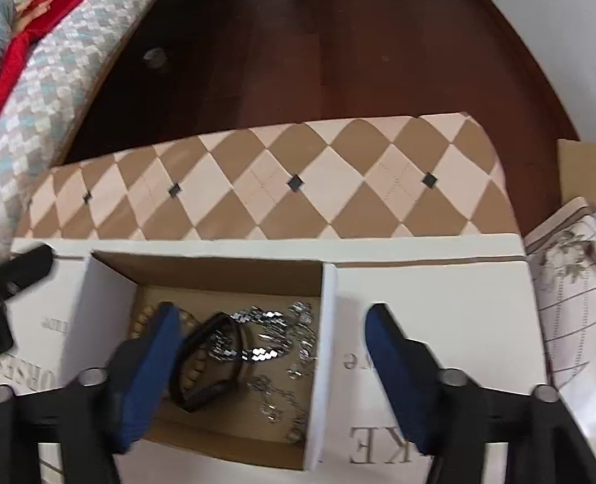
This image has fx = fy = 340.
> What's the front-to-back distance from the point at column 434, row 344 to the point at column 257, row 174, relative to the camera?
8.2 cm
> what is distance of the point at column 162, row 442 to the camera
16.7 cm
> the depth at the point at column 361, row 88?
94.2 cm
